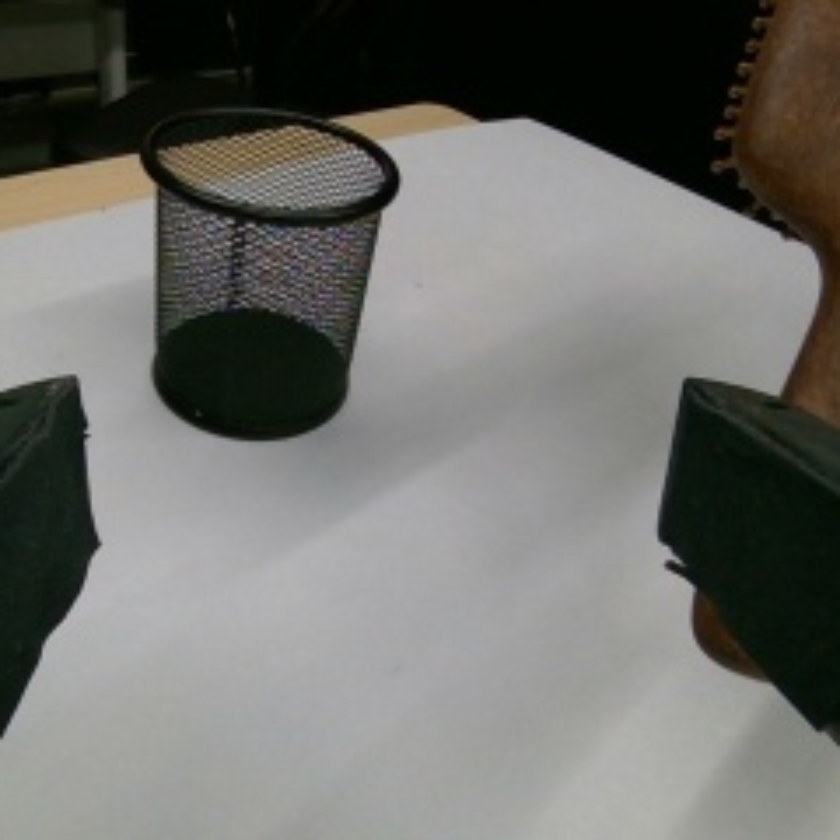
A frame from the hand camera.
Input: Suppose the cup moved straight down the image without any sideways drift. Would it end up in the left half of the frame?
Output: Yes
Input: Which way should I slide the crop box to centre the cup, right or left?
Output: Left
